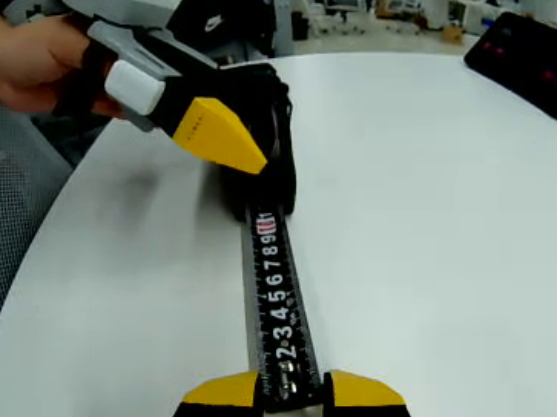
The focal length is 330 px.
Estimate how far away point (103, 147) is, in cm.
32.4
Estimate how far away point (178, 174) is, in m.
0.269
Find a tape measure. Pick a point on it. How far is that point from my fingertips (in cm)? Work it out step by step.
Where the fingertips would meet: at (302, 359), depth: about 12.5 cm
Tape measure: at (275, 302), depth: about 14.5 cm
Forward = object depth - fingertip depth = 14.5 - 12.5 = 2.0 cm
Right of the fingertips: about -1.2 cm
Down from the fingertips: about -2.0 cm
Total distance = sqrt(forward^2 + right^2 + down^2) = sqrt(2.0^2 + (-1.2)^2 + (-2.0)^2) = 3.1 cm
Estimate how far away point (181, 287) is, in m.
0.177
